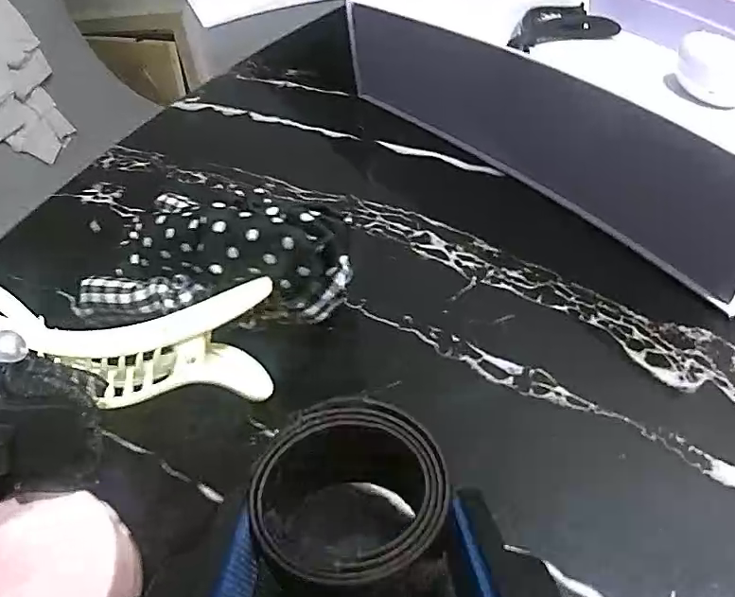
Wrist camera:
the spot at pixel (664,146) distance from lens (meters): 0.176
the spot at pixel (199,161) depth (meters): 0.285
depth to the spot at pixel (237,106) (meters): 0.325
camera distance difference the spot at pixel (640,220) vs the spot at pixel (133,380) (meters): 0.037
camera depth of the spot at pixel (19,447) (meters): 0.122
measured depth of the spot at pixel (376,479) (meters): 0.131
point-to-point distance the spot at pixel (237,106)–the spot at pixel (376,479) (meters): 0.261
